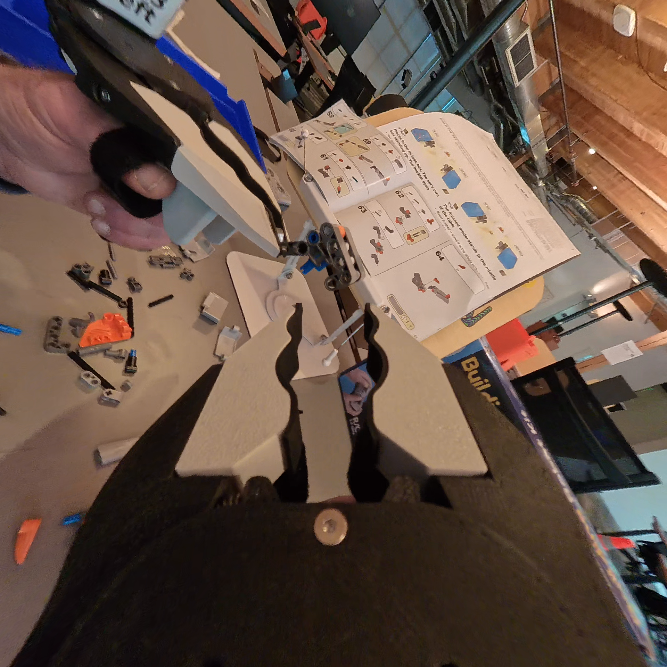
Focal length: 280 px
From the camera's point of view, which is nearer: pixel [500, 482] or the open instruction booklet located at [414, 223]? Tell me briefly.
Looks like pixel [500, 482].
From the camera's point of view, which is nearer: pixel [500, 274] or pixel [645, 157]? Tell me briefly.
Looks like pixel [500, 274].
From the camera's point of view, which is nearer: pixel [119, 31] or pixel [564, 624]? Tell me briefly.
Looks like pixel [564, 624].
